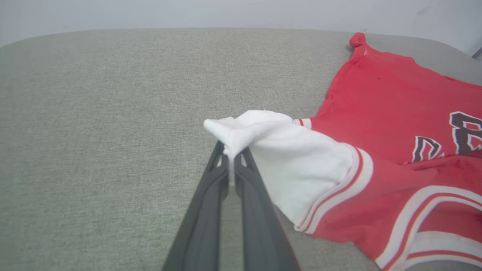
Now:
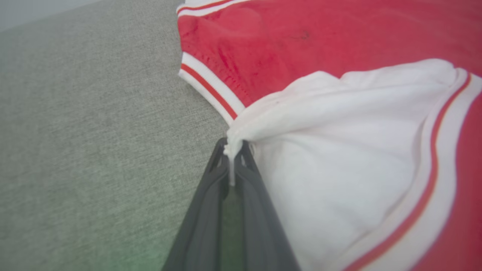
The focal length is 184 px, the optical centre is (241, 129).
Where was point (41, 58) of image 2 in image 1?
[135, 51]
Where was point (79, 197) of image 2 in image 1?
[152, 115]
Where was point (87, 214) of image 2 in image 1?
[155, 122]
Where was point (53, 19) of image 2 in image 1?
[142, 32]
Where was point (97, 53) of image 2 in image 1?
[170, 57]
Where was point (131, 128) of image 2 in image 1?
[183, 94]
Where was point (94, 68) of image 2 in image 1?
[167, 64]
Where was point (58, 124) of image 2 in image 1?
[145, 84]
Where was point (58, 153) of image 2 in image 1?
[143, 96]
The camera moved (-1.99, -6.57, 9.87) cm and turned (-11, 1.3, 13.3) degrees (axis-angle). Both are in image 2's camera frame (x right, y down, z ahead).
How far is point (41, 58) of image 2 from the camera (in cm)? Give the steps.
In image 1: (135, 51)
Lens distortion: too large to triangulate
Estimated depth ≈ 15.5 cm
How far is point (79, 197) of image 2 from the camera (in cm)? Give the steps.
In image 1: (152, 115)
Lens distortion: too large to triangulate
Estimated depth ≈ 9.4 cm
